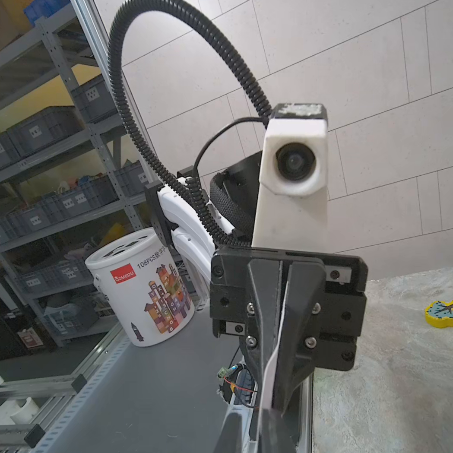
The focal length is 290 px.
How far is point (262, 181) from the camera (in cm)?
16.4
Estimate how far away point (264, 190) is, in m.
0.17
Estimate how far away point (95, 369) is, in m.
0.71
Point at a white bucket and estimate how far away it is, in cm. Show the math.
Location: (132, 266)
Edge pixels: (117, 239), (167, 338)
Size in the image = sqrt((167 - 117)^2 + (338 - 239)^2) = 111 px
Physical size: about 26.5 cm
Depth = focal length * physical size / size in the image = 290 * 26.5 / 111 = 69.2 cm
